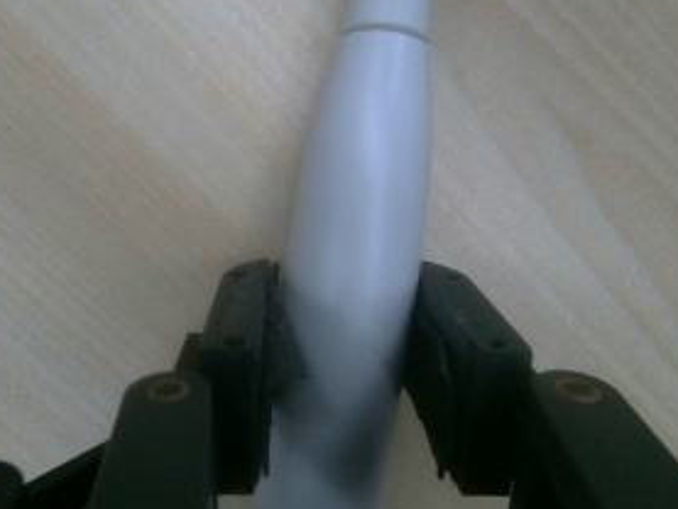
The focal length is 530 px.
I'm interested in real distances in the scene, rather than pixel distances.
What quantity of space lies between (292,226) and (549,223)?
63 millimetres

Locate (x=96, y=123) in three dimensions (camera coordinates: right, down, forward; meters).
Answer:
(-0.051, -0.027, 0.107)

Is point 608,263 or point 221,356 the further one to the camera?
point 608,263

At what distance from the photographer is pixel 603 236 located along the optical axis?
0.124m

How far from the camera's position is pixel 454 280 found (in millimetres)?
92

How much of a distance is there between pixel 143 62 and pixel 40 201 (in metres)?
0.036

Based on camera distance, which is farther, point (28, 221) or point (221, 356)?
point (28, 221)

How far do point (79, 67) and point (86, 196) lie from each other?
0.027 metres

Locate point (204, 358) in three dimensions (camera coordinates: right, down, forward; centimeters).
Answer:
(-1.8, 1.4, 6.9)

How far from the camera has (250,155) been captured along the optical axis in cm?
11.2

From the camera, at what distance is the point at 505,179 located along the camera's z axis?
12.0 centimetres

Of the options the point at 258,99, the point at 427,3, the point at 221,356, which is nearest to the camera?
the point at 221,356

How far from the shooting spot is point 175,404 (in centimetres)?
6.3

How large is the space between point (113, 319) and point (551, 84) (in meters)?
0.107

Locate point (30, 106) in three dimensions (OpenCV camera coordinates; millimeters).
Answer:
(-64, -31, 105)

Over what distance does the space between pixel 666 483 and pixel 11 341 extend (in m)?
0.116

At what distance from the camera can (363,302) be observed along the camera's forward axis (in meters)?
0.084

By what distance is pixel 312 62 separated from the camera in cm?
11.2

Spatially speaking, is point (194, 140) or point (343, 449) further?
point (194, 140)

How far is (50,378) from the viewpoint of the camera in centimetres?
11.0

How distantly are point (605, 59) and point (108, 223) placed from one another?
11.2 centimetres

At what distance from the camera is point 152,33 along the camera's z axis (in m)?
0.107

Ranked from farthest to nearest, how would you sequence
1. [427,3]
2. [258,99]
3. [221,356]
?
[258,99] > [427,3] > [221,356]
